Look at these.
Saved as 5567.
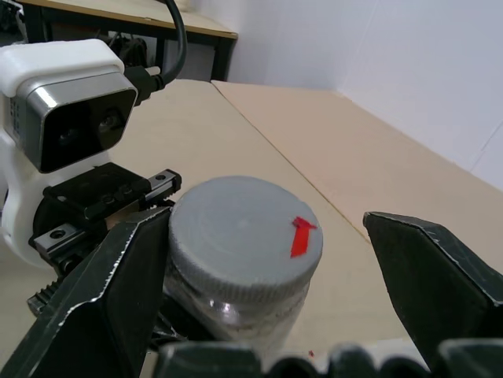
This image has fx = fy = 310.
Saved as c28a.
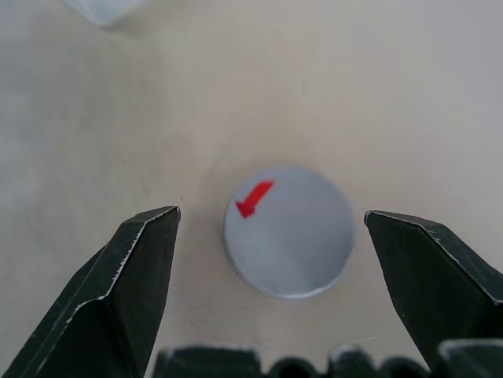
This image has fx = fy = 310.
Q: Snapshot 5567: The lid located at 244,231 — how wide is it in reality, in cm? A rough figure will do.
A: Approximately 5 cm.
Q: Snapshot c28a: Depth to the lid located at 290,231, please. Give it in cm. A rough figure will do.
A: The camera is 12 cm from the lid located at 290,231.
